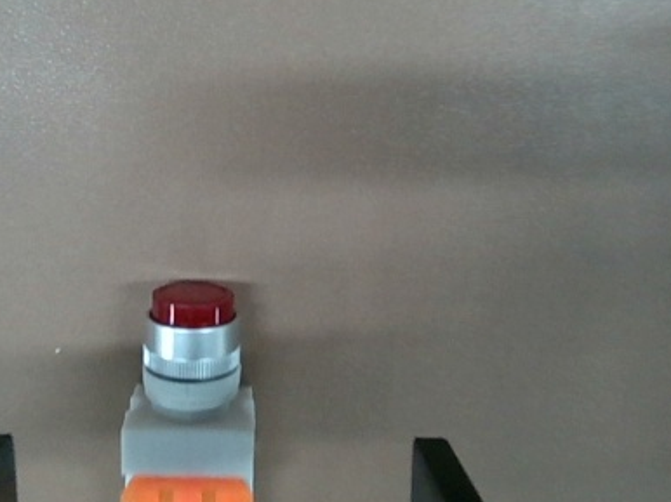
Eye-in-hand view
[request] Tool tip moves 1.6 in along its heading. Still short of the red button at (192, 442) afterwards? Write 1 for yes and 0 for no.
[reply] 0
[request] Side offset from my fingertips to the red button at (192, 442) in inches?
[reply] 0.3 in left
